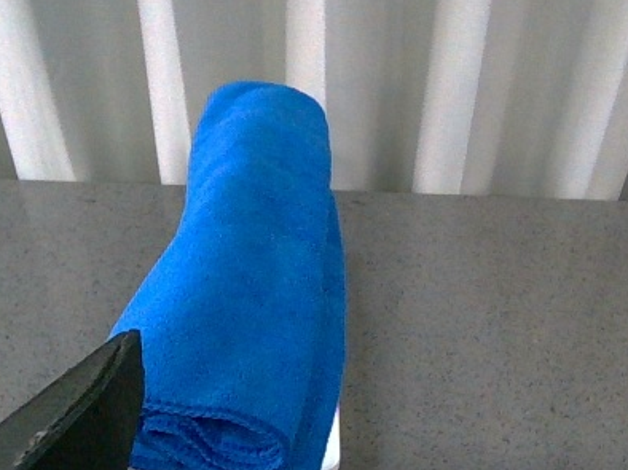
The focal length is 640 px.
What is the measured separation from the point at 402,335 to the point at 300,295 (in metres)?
0.179

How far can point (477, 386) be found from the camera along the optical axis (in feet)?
1.505

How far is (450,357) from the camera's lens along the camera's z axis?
0.485 metres

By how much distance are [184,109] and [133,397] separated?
57.9cm

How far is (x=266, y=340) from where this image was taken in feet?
1.027

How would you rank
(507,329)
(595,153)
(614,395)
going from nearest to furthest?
(614,395)
(507,329)
(595,153)

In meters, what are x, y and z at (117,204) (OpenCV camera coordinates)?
(-0.204, -0.032, 0.670)

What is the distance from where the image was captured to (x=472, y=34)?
0.596m

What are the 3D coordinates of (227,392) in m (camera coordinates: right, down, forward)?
(-0.037, 0.068, 0.277)

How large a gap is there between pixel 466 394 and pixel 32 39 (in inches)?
20.17

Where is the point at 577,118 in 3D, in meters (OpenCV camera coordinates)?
(0.281, -0.124, 0.664)

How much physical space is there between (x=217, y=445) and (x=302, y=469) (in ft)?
0.142

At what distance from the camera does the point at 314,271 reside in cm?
37.6

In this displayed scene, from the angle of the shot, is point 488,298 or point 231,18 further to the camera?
point 231,18

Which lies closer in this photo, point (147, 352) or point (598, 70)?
point (147, 352)

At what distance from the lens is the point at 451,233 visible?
64.0 cm

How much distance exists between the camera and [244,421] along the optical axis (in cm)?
27.8

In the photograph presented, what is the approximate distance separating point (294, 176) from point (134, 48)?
31.4 centimetres

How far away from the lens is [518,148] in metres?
0.695

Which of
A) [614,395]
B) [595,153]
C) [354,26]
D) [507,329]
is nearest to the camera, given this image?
[614,395]

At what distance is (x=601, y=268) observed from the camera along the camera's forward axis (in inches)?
23.41

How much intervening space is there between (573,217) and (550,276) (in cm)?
12.6

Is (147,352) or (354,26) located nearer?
(147,352)
